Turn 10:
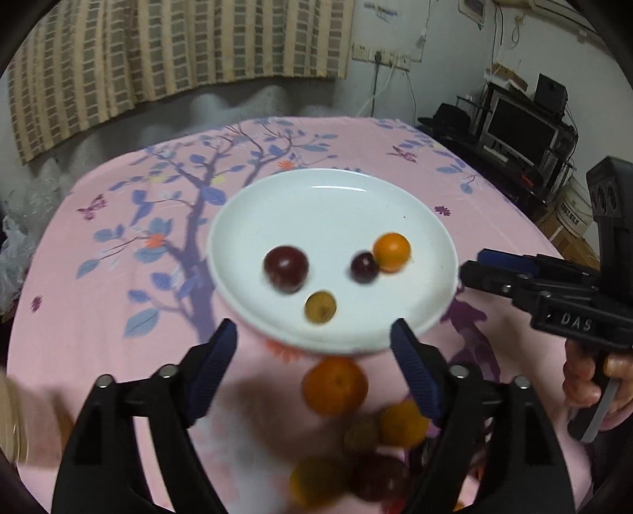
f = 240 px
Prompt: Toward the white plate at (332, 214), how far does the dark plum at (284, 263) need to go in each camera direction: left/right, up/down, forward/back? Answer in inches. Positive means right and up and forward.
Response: [+1.9, +2.3, +4.0]

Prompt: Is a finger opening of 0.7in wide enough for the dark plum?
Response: Nope

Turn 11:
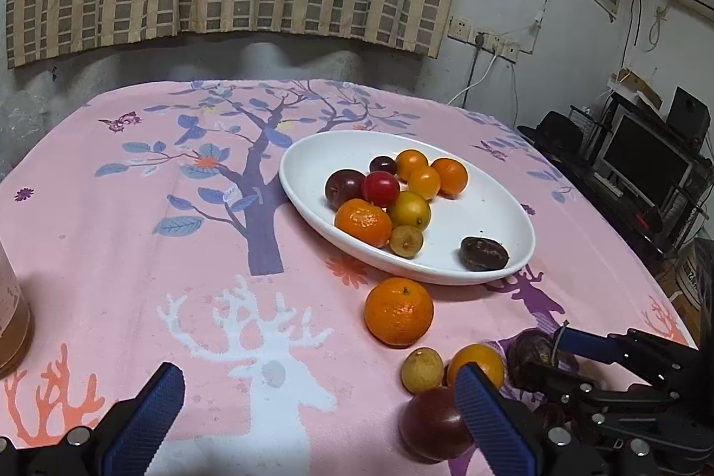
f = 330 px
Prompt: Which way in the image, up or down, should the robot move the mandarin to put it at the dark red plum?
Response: down

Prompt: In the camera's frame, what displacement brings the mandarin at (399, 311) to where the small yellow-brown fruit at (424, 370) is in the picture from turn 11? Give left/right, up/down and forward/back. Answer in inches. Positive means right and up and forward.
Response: [+0.4, -1.3, -0.7]

